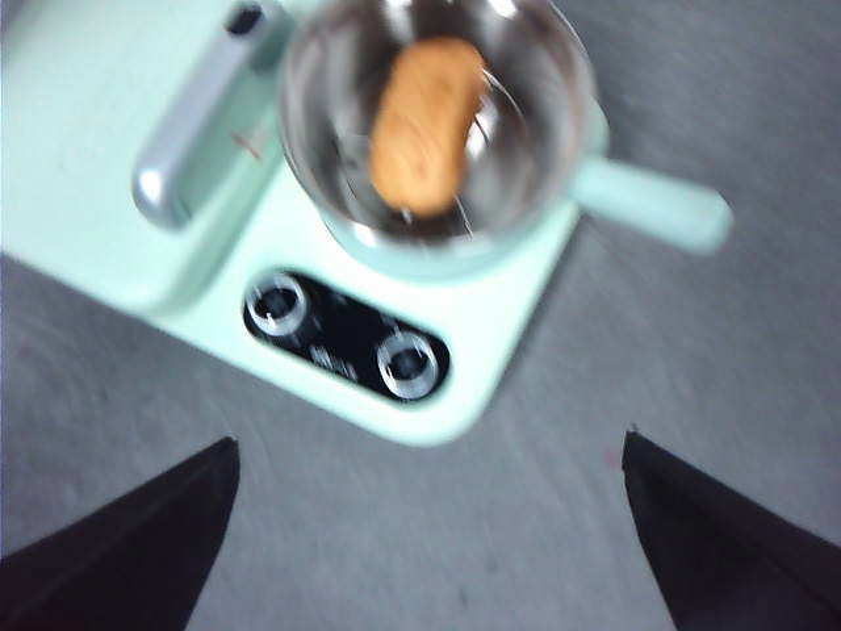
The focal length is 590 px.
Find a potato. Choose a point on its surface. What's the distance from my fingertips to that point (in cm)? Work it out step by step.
Where the fingertips would meet: at (435, 456), depth ~ 12.3 cm
Potato: at (421, 122), depth ~ 28.7 cm
Ahead = object depth - fingertip depth = 28.7 - 12.3 = 16.4 cm
Right of the fingertips ~ -0.6 cm
Down from the fingertips ~ -12.2 cm
Distance = sqrt(ahead**2 + right**2 + down**2) = sqrt(16.4**2 + (-0.6)**2 + (-12.2)**2) = 20.4 cm
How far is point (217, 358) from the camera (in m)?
0.411
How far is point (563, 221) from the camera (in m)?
0.369
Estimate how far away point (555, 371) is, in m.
0.409
